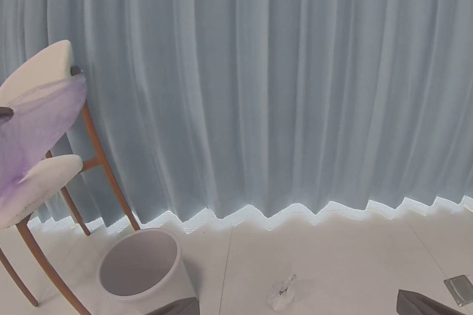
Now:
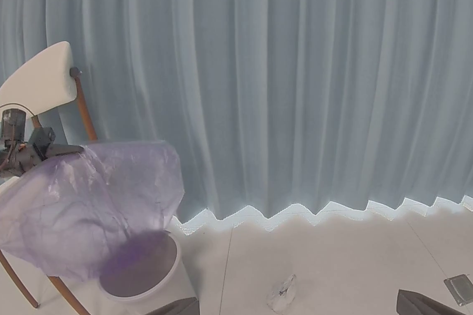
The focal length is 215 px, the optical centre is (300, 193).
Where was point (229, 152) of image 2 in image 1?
[229, 152]
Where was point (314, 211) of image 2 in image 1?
[315, 210]
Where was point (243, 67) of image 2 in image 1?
[245, 67]
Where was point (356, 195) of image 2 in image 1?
[356, 195]
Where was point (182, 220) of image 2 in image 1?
[183, 219]
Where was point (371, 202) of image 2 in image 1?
[371, 201]
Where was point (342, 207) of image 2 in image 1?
[342, 206]
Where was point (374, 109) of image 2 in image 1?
[375, 109]
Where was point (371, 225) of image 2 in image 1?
[371, 225]
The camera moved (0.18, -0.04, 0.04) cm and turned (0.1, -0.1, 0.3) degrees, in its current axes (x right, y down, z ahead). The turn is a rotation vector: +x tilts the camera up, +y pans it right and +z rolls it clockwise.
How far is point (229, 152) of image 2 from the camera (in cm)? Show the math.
Match in image 1: (229, 152)
Lens distortion: small
Corrected for the turn = (229, 152) rotated by (-0.1, 0.1, -0.3) degrees = (229, 153)
Parallax in y = 153 - 152 = 1 px, too small to triangulate
Depth ~ 76.9 cm
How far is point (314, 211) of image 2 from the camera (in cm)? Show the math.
Match in image 1: (315, 210)
Lens distortion: small
Corrected for the turn = (315, 210) rotated by (-0.1, 0.1, -0.3) degrees = (315, 210)
Parallax in x = 315 - 314 = 1 px, too small to triangulate
Depth ~ 91.5 cm
